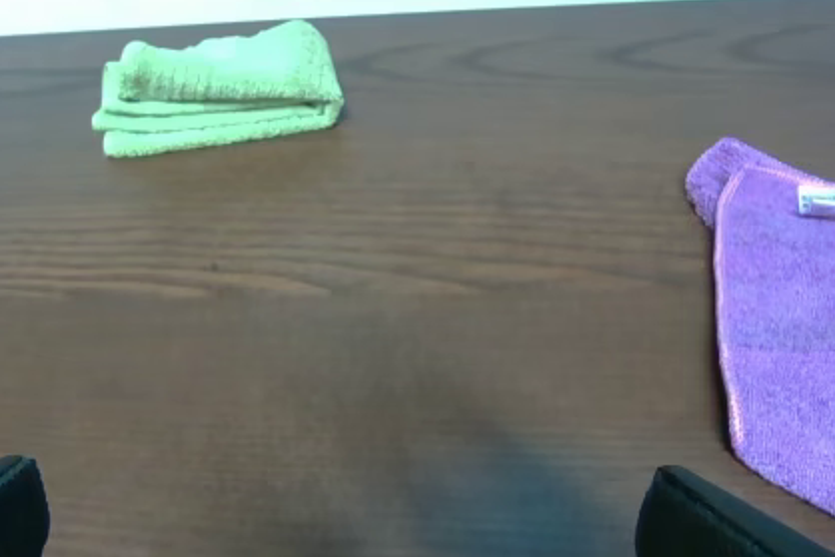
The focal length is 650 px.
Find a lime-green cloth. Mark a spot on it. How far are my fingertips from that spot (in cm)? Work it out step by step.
Where the fingertips would meet: at (329, 495), depth ≈ 9.5 cm
Lime-green cloth: at (236, 88), depth ≈ 41.9 cm
Forward = object depth - fingertip depth = 41.9 - 9.5 = 32.4 cm
Right of the fingertips ≈ -6.3 cm
Down from the fingertips ≈ -14.8 cm
Distance = √(forward² + right² + down²) = √(32.4² + (-6.3)² + (-14.8)²) = 36.2 cm
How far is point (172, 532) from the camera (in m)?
0.24
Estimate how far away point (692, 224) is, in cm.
34.4
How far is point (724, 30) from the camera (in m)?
0.51
